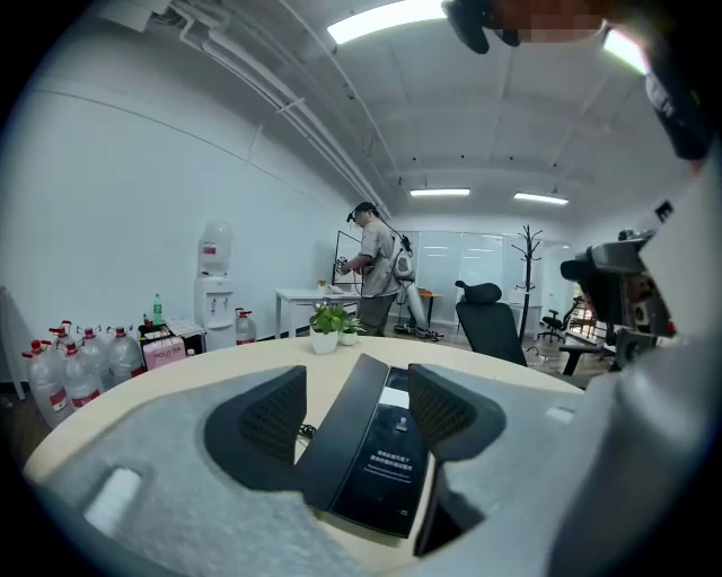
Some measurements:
Input: Estimate the distance from the camera to the slim black plastic telephone handset near (x=341, y=437). Give it in cm. Just the number.
Output: 14
Input: Depth ordering question: pixel (x=477, y=145) in front of pixel (x=369, y=415) relative to the camera?
Output: No.
Input: Which is closest to the camera between pixel (x=414, y=215) and pixel (x=278, y=253)?
Output: pixel (x=278, y=253)
Input: Along the viewing direction, how far away is pixel (x=438, y=364) (cm)? Just the number.
Output: 43
Input: Tell me how far it is between the slim black plastic telephone handset near (x=341, y=437) and pixel (x=477, y=145). Give it in cm. Just the number.
Output: 438
